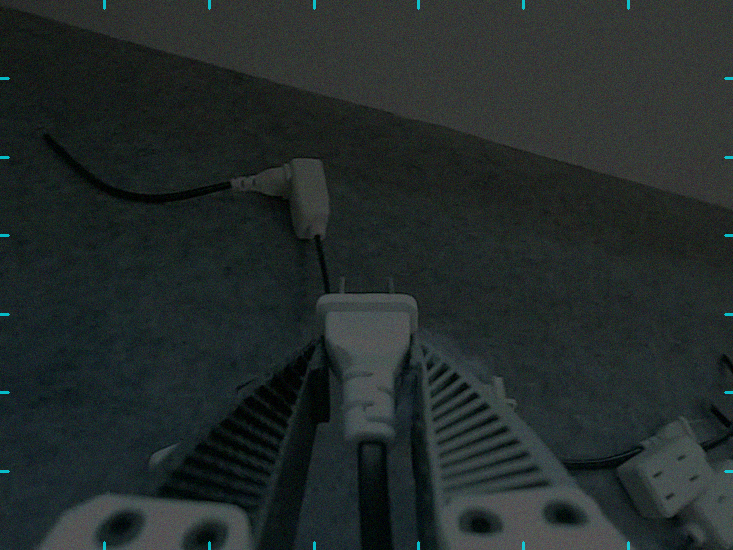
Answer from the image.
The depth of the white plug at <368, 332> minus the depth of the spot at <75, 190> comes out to -174 millimetres.
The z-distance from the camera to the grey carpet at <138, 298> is 271 millimetres.
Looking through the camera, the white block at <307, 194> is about 321 millimetres away.
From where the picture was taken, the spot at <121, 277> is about 275 millimetres away.
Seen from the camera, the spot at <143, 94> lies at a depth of 366 millimetres.
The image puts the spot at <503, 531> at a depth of 70 millimetres.
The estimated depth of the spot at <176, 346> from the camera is 262 millimetres.
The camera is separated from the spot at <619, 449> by 312 millimetres.
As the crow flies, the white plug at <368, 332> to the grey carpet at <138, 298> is 189 millimetres.
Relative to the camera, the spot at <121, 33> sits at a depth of 393 millimetres.
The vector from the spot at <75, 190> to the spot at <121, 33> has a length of 165 millimetres.
